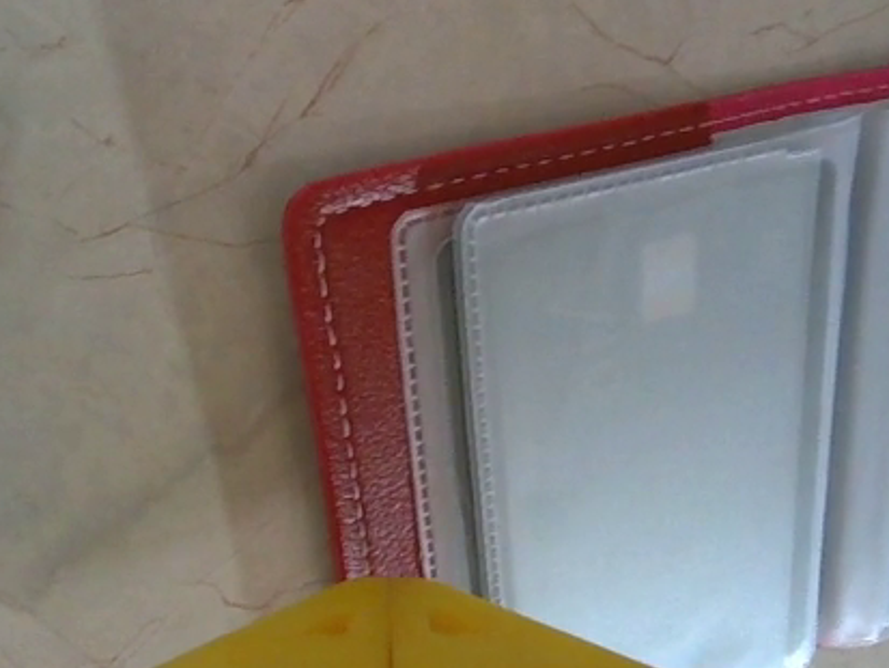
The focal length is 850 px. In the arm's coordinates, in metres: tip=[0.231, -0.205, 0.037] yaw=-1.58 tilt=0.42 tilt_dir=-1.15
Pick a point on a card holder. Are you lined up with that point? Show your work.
Card holder: pixel (349, 410)
Going straight down, the gripper lands at: (344, 553)
Error right in the picture: about 0.001 m
Error up in the picture: about 0.019 m
Picture right, in the arm's axes = (cos(yaw), sin(yaw)) = (cos(-1.58), sin(-1.58)) = (-0.009, -1.000)
Picture up, in the arm's axes = (-sin(yaw), cos(yaw)) = (1.000, -0.009)
Move = error right * picture right + error up * picture up = 0.001 * (-0.009, -1.000) + 0.019 * (1.000, -0.009) = (0.019, -0.001) m
New position = tip + move = (0.231, -0.205) + (0.019, -0.001) = (0.250, -0.206) m
Length of the move = sqrt(0.019^2 + (-0.001)^2) = 0.019 m
Lined up (within 0.02 m)? 0.019 < 0.02, so yes
